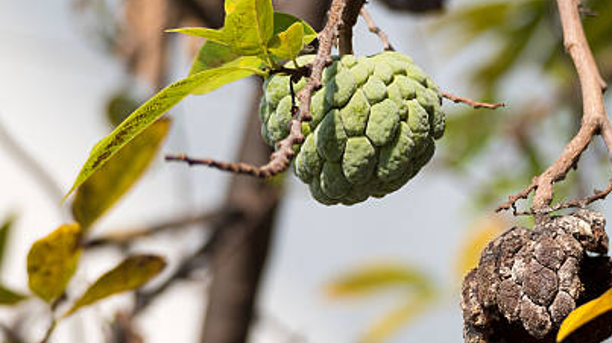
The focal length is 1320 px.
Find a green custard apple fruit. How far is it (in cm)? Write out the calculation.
Location: (359, 125)
Edge pixels: (264, 138), (444, 114)
Apparent size = sqrt((444 - 264)^2 + (138 - 114)^2) = 182 px
Physical size: about 7.3 cm
Depth = focal length * physical size / apparent size = 1320 * 7.3 / 182 = 52.9 cm
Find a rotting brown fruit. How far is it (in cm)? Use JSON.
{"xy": [538, 295], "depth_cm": 48.6}
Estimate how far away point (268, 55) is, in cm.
52.3
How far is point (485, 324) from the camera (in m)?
0.499
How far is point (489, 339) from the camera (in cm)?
50.2
